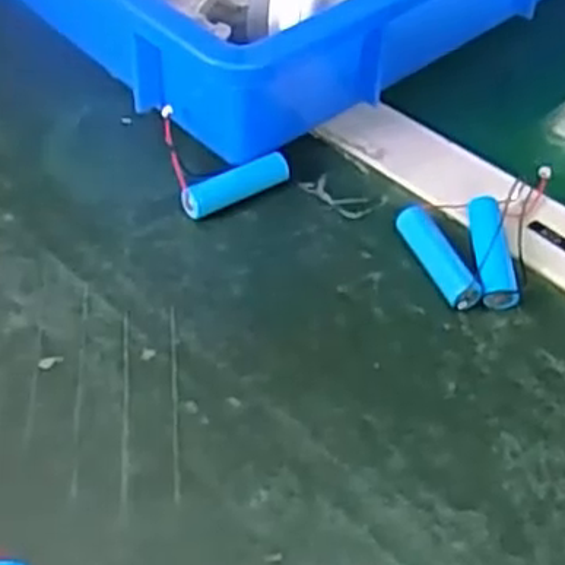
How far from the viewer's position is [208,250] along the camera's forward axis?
40.1 cm

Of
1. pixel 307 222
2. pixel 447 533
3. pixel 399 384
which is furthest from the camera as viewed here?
pixel 307 222

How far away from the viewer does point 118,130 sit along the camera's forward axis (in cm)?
43.9

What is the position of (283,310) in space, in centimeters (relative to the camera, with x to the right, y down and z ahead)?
(0.1, 1.1, 38.0)

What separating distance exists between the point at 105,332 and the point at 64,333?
1.6cm

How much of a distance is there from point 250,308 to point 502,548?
0.130 meters

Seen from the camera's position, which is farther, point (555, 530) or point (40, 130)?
point (40, 130)

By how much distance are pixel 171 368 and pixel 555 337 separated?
0.150 metres

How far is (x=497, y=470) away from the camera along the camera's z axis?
33.7 centimetres

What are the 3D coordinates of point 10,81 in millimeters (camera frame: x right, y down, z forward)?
(-138, -102, 469)

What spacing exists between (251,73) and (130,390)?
0.129 meters

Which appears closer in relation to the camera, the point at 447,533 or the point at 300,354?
the point at 447,533

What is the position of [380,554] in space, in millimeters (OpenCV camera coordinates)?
(32, 87, 317)

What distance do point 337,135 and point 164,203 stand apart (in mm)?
92

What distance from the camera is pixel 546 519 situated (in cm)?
32.6

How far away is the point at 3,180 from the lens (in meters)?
0.420

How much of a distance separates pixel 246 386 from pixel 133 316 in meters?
0.055

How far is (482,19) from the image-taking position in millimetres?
487

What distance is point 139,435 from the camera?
0.342 m

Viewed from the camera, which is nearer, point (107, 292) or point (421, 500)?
point (421, 500)

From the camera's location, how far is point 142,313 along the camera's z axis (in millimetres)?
378

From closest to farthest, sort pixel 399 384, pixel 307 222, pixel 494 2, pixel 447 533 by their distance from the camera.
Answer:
pixel 447 533 → pixel 399 384 → pixel 307 222 → pixel 494 2

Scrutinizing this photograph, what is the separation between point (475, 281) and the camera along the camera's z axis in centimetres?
37.3
